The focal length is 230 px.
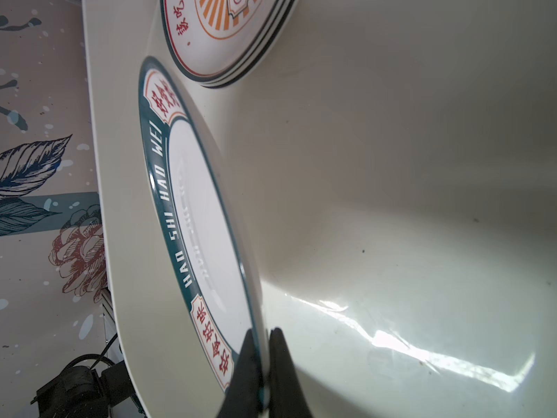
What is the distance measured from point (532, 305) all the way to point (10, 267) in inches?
33.48

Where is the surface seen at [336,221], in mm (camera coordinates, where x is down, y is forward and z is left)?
(7, 156, -37)

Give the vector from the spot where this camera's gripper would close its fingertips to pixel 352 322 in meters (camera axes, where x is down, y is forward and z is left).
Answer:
(0.020, 0.063, -0.055)

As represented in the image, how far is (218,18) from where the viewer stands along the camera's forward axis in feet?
0.617

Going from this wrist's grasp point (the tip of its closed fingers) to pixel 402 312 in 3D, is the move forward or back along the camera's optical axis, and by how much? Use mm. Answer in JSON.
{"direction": "forward", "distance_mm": 42}

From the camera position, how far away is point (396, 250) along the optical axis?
0.135 meters

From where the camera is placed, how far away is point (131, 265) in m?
0.237

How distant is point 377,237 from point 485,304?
52 mm

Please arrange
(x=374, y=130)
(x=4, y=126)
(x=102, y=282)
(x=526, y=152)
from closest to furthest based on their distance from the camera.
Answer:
(x=526, y=152) → (x=374, y=130) → (x=4, y=126) → (x=102, y=282)

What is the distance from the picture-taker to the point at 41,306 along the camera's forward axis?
56.9 cm

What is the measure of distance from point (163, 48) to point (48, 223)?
1.955ft

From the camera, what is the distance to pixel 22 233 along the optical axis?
0.525 metres

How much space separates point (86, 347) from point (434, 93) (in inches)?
36.95

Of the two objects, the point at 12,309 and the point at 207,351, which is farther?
the point at 12,309

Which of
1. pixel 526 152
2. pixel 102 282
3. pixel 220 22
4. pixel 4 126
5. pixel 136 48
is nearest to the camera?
pixel 526 152

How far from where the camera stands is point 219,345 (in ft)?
0.537

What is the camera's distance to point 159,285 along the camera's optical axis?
25.6 centimetres

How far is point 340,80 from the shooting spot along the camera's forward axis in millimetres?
144

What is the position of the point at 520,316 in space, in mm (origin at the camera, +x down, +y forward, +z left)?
(42, 105, -101)

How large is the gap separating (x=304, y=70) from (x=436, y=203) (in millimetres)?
112

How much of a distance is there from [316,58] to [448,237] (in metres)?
0.124

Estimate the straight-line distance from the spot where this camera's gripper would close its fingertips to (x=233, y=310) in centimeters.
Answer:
5.8

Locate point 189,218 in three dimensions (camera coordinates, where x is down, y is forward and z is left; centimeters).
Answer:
(0.6, 17.3, 6.7)

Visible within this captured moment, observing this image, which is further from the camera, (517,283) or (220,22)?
(220,22)

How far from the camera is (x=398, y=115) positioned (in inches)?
4.97

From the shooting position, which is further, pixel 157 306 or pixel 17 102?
pixel 17 102

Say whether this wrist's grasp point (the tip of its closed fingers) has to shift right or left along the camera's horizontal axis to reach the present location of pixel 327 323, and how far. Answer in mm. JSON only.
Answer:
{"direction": "right", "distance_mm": 41}
